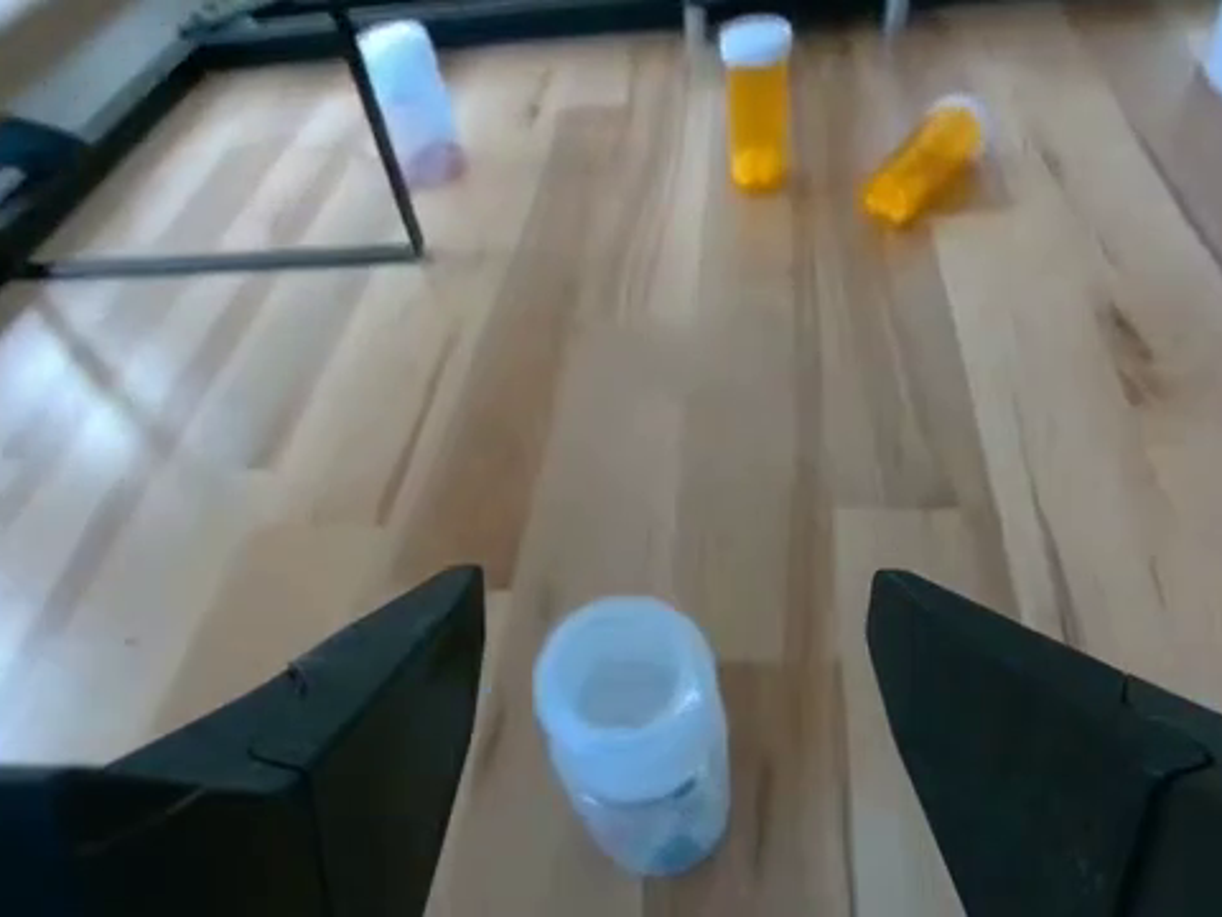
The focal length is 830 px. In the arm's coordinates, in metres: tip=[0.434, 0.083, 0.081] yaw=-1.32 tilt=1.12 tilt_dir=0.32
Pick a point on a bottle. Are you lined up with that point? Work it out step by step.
Bottle: at (627, 727)
Where the gripper would land if lowered vertically: (734, 862)
Error right in the image ~ -0.016 m
Error up in the image ~ 0.007 m
Image right, in the arm's axes = (cos(yaw), sin(yaw)) = (cos(-1.32), sin(-1.32)) = (0.248, -0.969)
Image up, in the arm's axes = (-sin(yaw), cos(yaw)) = (0.969, 0.248)
Move = error right * image right + error up * image up = -0.016 * (0.248, -0.969) + 0.007 * (0.969, 0.248) = (0.003, 0.017) m
Target = tip + move = (0.434, 0.083) + (0.003, 0.017) = (0.437, 0.100) m
Distance to move = sqrt(0.003**2 + 0.017**2) = 0.017 m
Lined up (within 0.02 m)? 0.017 < 0.02, so yes
